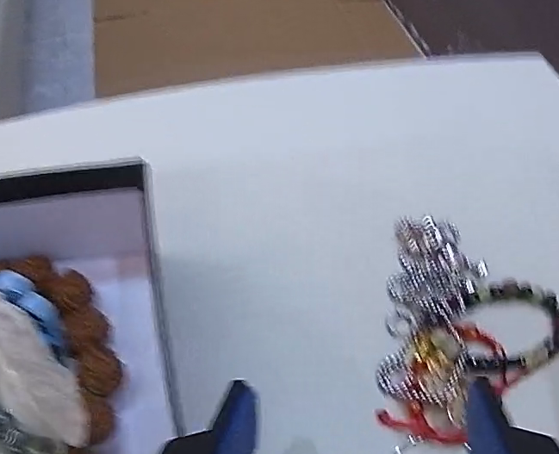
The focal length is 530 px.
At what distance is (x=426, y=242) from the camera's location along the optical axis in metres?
0.255

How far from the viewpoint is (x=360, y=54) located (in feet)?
3.525

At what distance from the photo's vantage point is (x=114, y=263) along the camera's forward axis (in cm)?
22.4

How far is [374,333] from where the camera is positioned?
0.224m

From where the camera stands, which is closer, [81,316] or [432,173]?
[81,316]

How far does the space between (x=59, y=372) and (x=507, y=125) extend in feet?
0.954

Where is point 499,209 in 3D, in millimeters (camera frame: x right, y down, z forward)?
(120, -10, 273)

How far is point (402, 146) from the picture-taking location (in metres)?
0.291

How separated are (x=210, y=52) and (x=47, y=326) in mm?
923

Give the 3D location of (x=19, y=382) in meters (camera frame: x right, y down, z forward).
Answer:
(-0.090, 0.051, 0.160)

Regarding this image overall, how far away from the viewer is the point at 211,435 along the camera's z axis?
9.3 centimetres

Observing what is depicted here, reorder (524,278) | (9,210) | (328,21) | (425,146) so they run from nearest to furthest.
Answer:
(9,210)
(524,278)
(425,146)
(328,21)

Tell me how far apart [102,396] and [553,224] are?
9.71 inches

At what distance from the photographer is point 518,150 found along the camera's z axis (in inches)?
11.91

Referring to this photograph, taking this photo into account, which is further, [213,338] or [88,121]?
[88,121]

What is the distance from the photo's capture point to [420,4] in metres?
1.083

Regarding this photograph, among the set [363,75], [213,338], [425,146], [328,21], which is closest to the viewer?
[213,338]

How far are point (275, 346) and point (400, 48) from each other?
1030mm

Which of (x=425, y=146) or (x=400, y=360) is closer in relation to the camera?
(x=400, y=360)

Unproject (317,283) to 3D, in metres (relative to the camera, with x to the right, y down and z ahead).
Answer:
(0.017, 0.025, 0.234)

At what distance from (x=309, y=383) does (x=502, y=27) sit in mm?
872

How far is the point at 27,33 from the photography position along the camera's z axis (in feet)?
3.307

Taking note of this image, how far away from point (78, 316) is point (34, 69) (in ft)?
3.034
